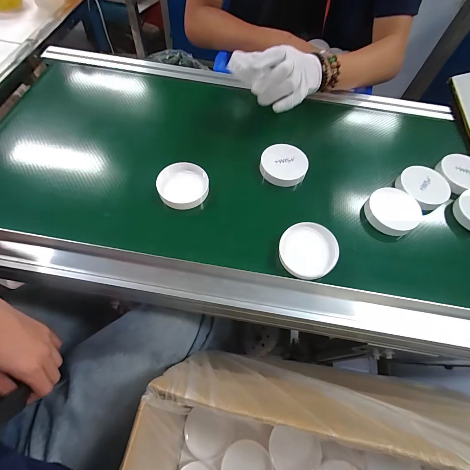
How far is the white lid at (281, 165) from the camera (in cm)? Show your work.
Endpoints: (259, 165), (308, 165)
Actual span ≈ 8.2 cm
Span in the image = 308 − 259 = 49 px
Focal length ≈ 270 px
Depth = focal length × actual span ÷ span in the image = 270 × 8.2 ÷ 49 = 45.2 cm
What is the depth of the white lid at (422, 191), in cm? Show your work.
Endpoints: (404, 169), (444, 203)
Actual span ≈ 8.6 cm
Span in the image = √((444 − 404)² + (203 − 169)²) = 52 px
Depth = focal length × actual span ÷ span in the image = 270 × 8.6 ÷ 52 = 44.7 cm
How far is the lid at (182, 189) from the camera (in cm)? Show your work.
Endpoints: (155, 186), (209, 186)
Actual span ≈ 8.2 cm
Span in the image = 209 − 155 = 54 px
Depth = focal length × actual span ÷ span in the image = 270 × 8.2 ÷ 54 = 41.0 cm
